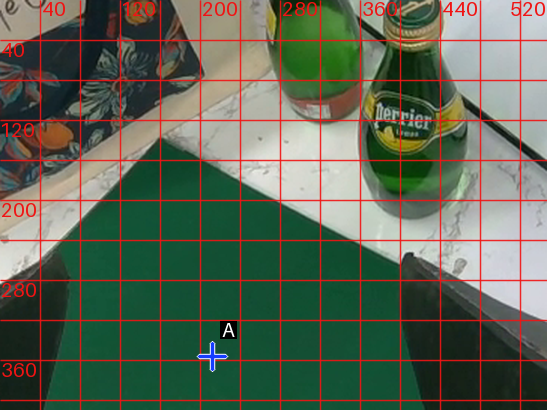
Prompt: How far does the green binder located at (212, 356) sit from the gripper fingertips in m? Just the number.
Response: 0.247

